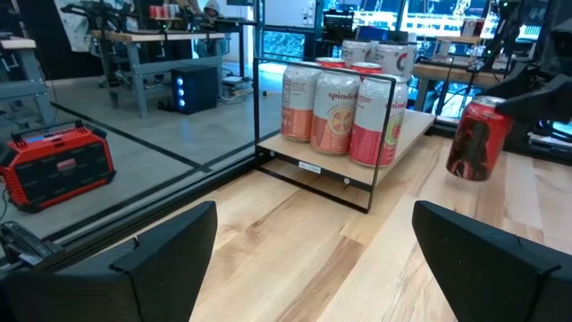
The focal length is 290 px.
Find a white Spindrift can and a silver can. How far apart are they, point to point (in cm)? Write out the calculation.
White Spindrift can: at (368, 130), depth ~ 37.6 cm
Silver can: at (391, 54), depth ~ 48.9 cm
Gap across the image ~ 15.9 cm
Depth gap = 48.9 - 37.6 = 11.3 cm
Straight-line distance = sqrt(gap across the image**2 + depth gap**2) = sqrt(15.9**2 + 11.3**2) = 19.5 cm
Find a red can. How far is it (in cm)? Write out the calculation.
Position in the image: (483, 130)
Opposite edges: (466, 178), (495, 97)
Apparent size = sqrt((495 - 466)**2 + (178 - 97)**2) = 86 px
Physical size ~ 11.5 cm
Depth = focal length * physical size / apparent size = 290 * 11.5 / 86 = 38.8 cm
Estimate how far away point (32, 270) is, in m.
0.25
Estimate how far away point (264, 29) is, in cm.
381.0
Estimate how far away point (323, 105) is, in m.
0.40
